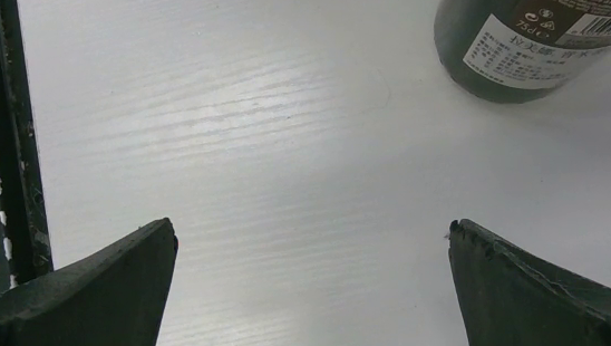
Camera distance of the spot at x=226, y=183?
~25.2 cm.
I'd like the distance from the camera to the spot at x=272, y=232.
~24.7 cm.
Given 56 cm, is the spot at x=389, y=233 nearer the camera than that?
Yes.
How far away from the viewer does the spot at x=108, y=46 sit?
~26.7 cm.
Estimate the distance from the camera to the spot at x=523, y=23.
~15.8 cm.
depth of the spot at x=76, y=297
~8.9 cm.
From this vantage point, how far off is the spot at x=416, y=303?
~23.6 cm.
I want to know how far the spot at x=523, y=23 is from the spot at x=108, y=46.
~21.2 cm.
